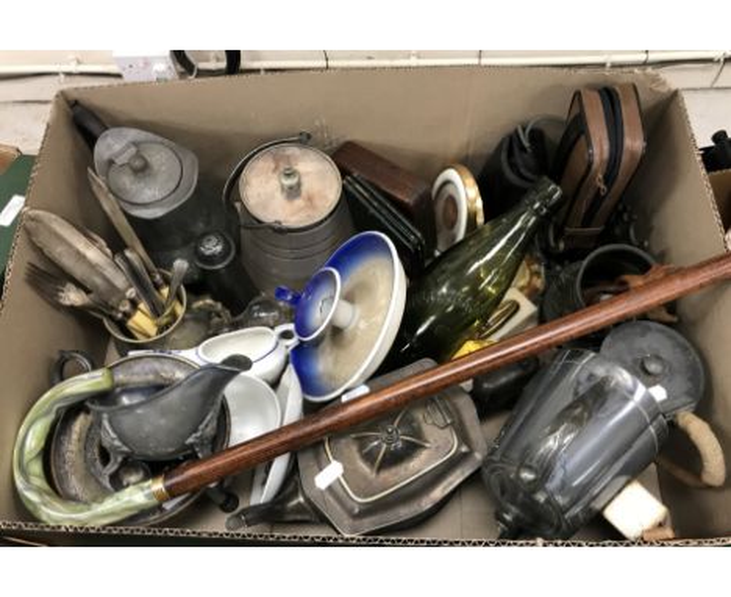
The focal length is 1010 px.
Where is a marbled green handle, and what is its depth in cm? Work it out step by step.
Pixel: (35, 461)
Endpoints: (46, 393), (88, 524)
Size in pixels = √((88 - 46)² + (524 - 393)²) = 138 px
Physical size ≈ 13.1 cm
Depth = focal length · physical size / size in pixels = 1010 · 13.1 / 138 = 95.9 cm
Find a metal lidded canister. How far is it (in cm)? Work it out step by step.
Pixel: (289, 213)
Endpoints: (283, 283), (295, 141)
Size in pixels = √((295 - 283)² + (283 - 141)²) = 143 px
Physical size ≈ 15.5 cm
Depth = focal length · physical size / size in pixels = 1010 · 15.5 / 143 = 109.5 cm
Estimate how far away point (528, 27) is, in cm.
105.7
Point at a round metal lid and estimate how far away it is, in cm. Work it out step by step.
Pixel: (291, 185)
Endpoints: (239, 186), (341, 185)
Size in pixels = √((341 - 239)² + (186 - 185)²) = 102 px
Physical size ≈ 11.1 cm
Depth = focal length · physical size / size in pixels = 1010 · 11.1 / 102 = 109.9 cm
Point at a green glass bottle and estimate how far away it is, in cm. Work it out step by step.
Pixel: (469, 280)
Endpoints: (394, 366), (553, 183)
Size in pixels = √((553 - 394)² + (366 - 183)²) = 242 px
Physical size ≈ 26.0 cm
Depth = focal length · physical size / size in pixels = 1010 · 26.0 / 242 = 108.5 cm
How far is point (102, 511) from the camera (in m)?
0.925
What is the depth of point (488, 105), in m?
1.148
